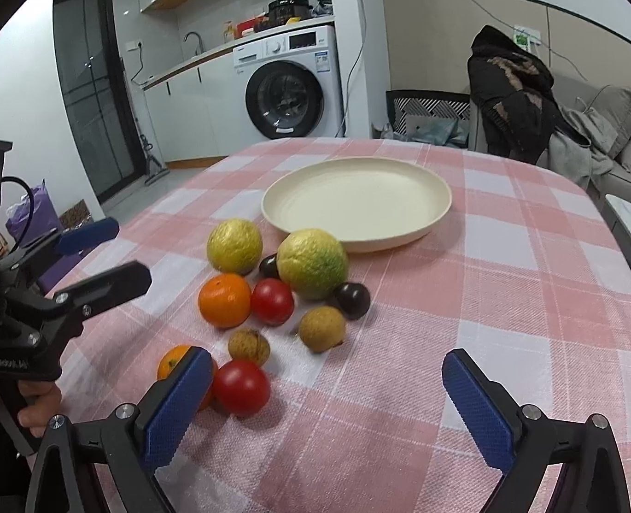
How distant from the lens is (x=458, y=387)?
3.42 inches

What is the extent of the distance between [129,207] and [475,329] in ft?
7.576

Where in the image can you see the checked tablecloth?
(474,324)

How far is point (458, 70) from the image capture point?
127.5 cm

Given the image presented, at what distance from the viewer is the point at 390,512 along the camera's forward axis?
0.284 ft

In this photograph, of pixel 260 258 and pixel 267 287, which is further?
pixel 260 258

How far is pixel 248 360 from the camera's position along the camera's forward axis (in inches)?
6.01

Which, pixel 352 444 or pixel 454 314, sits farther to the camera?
pixel 454 314

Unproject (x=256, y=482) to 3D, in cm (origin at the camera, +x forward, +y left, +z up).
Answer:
(10.6, 3.2, -11.3)

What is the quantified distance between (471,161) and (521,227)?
206mm

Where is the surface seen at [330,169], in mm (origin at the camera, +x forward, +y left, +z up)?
(361, -20, 115)

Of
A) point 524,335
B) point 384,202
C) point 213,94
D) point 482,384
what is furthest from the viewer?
point 213,94

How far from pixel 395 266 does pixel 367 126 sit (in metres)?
1.298

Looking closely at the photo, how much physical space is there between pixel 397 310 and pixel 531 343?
10.0 centimetres

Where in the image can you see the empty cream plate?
(441, 195)

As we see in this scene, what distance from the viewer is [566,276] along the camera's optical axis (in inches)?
7.02

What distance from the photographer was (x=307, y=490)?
0.102 metres

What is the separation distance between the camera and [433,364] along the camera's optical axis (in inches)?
5.86

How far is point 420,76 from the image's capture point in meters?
1.425
